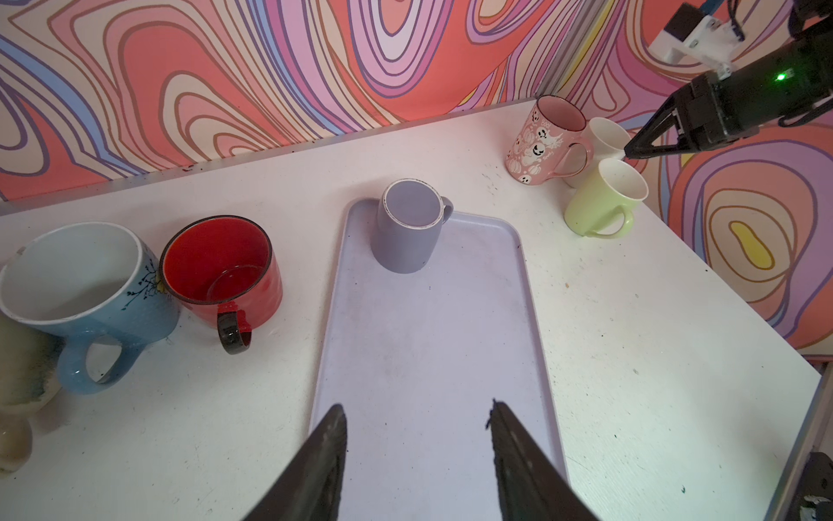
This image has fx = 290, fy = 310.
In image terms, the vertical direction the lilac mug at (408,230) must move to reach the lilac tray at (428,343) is down.
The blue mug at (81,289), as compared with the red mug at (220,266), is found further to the left in the image.
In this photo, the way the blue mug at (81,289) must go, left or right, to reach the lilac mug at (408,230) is right.
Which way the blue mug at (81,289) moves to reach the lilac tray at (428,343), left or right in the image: right.
